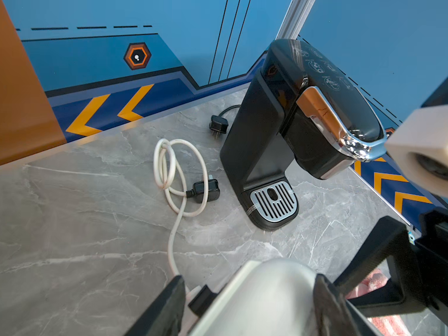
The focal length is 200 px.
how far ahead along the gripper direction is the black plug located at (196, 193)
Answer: 22.9 centimetres
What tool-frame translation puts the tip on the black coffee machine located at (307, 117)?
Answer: right: 7.1 centimetres, up: 3.5 centimetres and forward: 19.0 centimetres
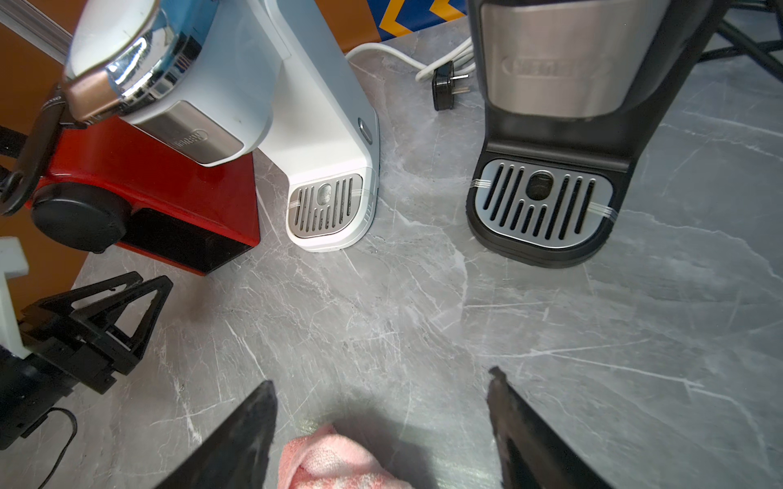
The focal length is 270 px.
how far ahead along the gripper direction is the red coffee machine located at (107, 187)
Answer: 17.3 centimetres
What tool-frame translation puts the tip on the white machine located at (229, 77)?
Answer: left: 9.9 centimetres, up: 9.6 centimetres and forward: 13.5 centimetres
